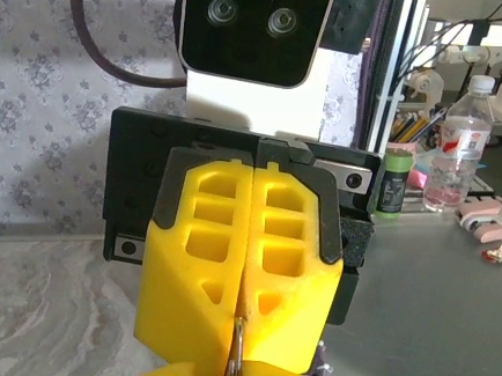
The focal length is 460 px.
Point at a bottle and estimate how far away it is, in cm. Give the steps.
Position in the image: (467, 124)
Opposite edges: (435, 210), (485, 77)
Apparent span = √((485 − 435)² + (210 − 77)²) = 142 px
Physical span ≈ 22.7 cm
Distance from the camera = focal length × physical span ÷ apparent span = 460 × 22.7 ÷ 142 = 73.5 cm
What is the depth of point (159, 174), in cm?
16.3
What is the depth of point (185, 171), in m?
0.13
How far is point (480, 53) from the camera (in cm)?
102.4
